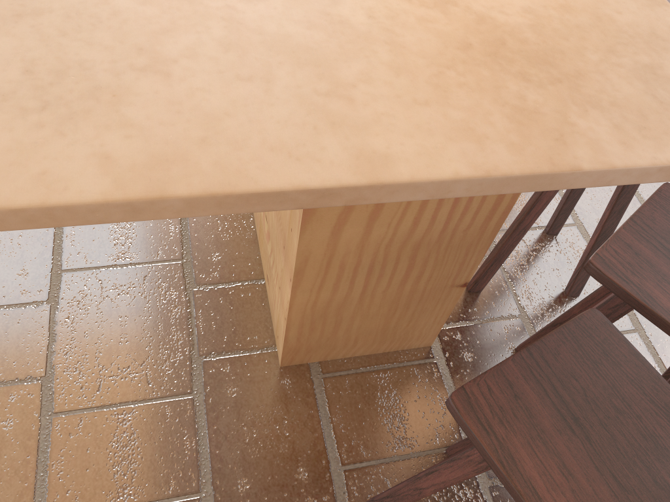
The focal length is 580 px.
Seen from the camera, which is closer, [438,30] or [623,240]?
[438,30]

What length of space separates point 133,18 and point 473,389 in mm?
805

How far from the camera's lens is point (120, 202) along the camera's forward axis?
0.64 m

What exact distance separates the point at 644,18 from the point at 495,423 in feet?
2.54

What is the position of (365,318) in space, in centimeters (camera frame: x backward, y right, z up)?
(-176, 9, -21)

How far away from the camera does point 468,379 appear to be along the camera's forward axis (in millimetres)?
1977

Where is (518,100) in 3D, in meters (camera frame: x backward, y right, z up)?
(-0.85, 0.27, 0.22)

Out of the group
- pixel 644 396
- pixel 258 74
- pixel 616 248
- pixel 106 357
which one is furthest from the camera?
pixel 106 357

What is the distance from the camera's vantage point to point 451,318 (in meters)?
2.11

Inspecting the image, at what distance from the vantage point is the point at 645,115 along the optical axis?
88 centimetres

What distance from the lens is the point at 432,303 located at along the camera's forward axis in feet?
5.81

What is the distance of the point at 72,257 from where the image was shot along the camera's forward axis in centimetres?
205

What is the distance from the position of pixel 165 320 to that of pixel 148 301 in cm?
10

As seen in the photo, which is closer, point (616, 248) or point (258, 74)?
point (258, 74)

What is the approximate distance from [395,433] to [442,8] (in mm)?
1302

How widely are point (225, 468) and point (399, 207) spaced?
0.94 m

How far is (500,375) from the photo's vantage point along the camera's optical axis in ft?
3.40

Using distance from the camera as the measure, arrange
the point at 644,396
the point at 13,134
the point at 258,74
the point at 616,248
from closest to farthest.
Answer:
the point at 13,134, the point at 258,74, the point at 644,396, the point at 616,248

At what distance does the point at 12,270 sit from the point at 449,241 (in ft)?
4.86

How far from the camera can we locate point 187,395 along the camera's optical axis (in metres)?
1.81

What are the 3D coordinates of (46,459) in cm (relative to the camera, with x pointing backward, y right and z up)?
(-164, -82, -59)

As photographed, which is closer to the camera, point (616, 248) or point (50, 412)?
point (616, 248)

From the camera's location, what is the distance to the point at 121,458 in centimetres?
167
